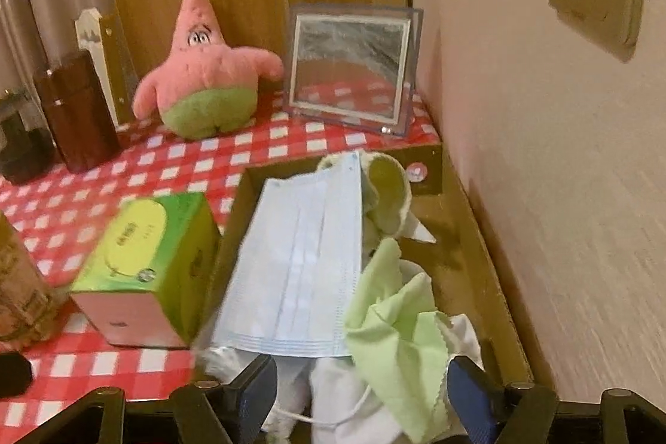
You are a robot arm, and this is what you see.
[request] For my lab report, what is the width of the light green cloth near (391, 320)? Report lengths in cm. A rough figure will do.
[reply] 6 cm
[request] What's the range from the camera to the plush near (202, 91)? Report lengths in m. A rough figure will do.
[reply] 0.60 m
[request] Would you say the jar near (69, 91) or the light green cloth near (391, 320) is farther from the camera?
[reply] the jar
